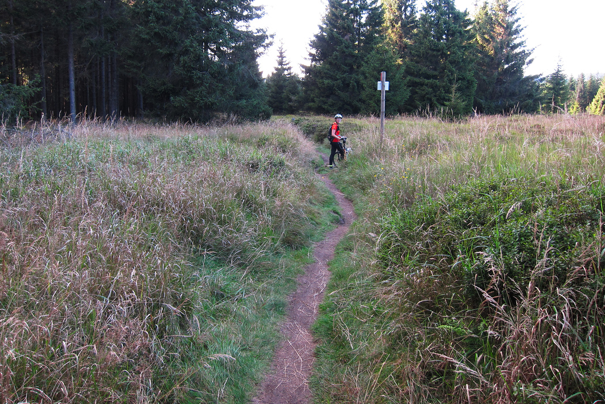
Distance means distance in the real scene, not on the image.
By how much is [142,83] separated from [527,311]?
20711 mm

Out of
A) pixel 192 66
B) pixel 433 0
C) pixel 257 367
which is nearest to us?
pixel 257 367

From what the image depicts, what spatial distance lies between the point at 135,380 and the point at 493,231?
3184 mm

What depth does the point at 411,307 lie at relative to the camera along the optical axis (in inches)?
132

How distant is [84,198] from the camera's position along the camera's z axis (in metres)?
4.49

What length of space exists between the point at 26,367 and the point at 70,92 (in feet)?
72.4

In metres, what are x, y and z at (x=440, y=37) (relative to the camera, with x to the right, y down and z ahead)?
(12.69, -15.13, 32.25)

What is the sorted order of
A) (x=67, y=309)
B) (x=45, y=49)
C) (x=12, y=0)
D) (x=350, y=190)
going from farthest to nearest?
(x=45, y=49), (x=12, y=0), (x=350, y=190), (x=67, y=309)

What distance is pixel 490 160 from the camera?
17.9 feet

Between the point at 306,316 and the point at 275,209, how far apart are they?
8.21 ft

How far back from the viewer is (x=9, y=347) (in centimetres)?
229

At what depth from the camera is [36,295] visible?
2.85 meters

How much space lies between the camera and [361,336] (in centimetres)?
344

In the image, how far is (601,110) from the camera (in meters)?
8.93

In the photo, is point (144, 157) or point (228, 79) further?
point (228, 79)

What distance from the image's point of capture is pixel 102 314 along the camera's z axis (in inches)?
114

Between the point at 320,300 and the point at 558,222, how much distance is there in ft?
8.87

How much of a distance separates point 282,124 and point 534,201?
606 inches

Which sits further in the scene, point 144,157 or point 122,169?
point 144,157

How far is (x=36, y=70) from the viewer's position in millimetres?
24625

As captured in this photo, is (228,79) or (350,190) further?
(228,79)

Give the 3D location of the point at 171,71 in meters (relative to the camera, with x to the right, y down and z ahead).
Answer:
(-6.21, -6.21, 16.69)

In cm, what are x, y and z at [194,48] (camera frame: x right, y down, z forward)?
(-476, -673, 1544)
